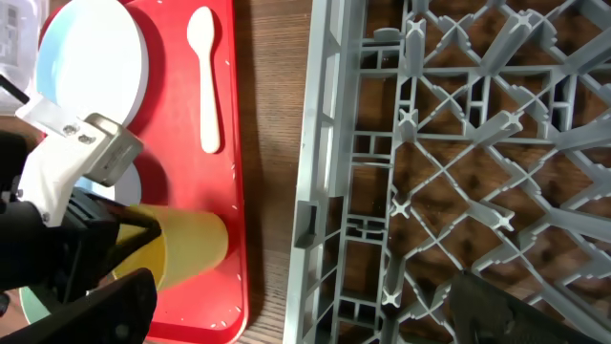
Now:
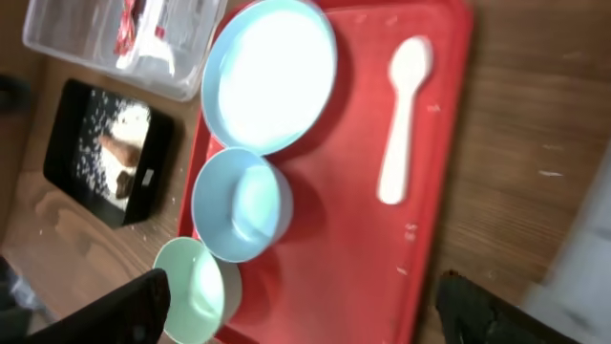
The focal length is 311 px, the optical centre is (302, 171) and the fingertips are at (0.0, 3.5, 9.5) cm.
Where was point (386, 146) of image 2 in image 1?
[200, 103]
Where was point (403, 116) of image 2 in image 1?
[206, 74]
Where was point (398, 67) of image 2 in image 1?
[192, 32]
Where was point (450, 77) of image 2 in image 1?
[230, 34]
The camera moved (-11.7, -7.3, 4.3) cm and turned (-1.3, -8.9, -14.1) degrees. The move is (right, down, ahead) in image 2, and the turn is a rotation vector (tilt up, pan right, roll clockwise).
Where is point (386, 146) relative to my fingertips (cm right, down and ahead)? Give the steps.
In image 1: (200, 103)
Lens distortion: small
With the camera's turn undone = (200, 103) rotated by (1.3, 8.9, 14.1) degrees = (270, 82)
Shift in x = 270 - 386 = -116 px
Pixels from centre = 270 - 302 = -32 px
Depth = (focal length · move right - pixels from centre · move ahead) / shift = (311 · (-11.7) - (-32) · 4.3) / (-116) = (-3638.7 - (-137.6)) / (-116) = -3501.1 / (-116) = 30.2 cm
Right of the camera = (x - centre x) · depth / focal length = (386 - 302) · 30.2 / 311 = 8.2 cm
Down from the camera = (y - centre y) · depth / focal length = (146 - 171) · 30.2 / 311 = -2.4 cm
Offset = (right, down, depth) - fingertips = (8.2, -2.4, 30.2) - (0.0, 3.5, 9.5) = (8.2, -5.9, 20.7) cm
Between the fingers? no
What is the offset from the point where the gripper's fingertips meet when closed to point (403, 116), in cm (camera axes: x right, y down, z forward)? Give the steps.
In image 1: (206, 74)
Lens distortion: small
With the camera's turn undone = (206, 74) rotated by (1.3, 8.9, 14.1) degrees = (282, 55)
Shift in x = 282 - 403 = -121 px
Pixels from centre = 282 - 302 = -20 px
Depth = (focal length · move right - pixels from centre · move ahead) / shift = (311 · (-11.7) - (-20) · 4.3) / (-121) = (-3638.7 - (-86)) / (-121) = -3552.7 / (-121) = 29.4 cm
Right of the camera = (x - centre x) · depth / focal length = (403 - 302) · 29.4 / 311 = 9.5 cm
Down from the camera = (y - centre y) · depth / focal length = (116 - 171) · 29.4 / 311 = -5.2 cm
Offset = (right, down, depth) - fingertips = (9.5, -5.2, 29.4) - (0.0, 3.5, 9.5) = (9.5, -8.7, 19.9) cm
Between the fingers? no
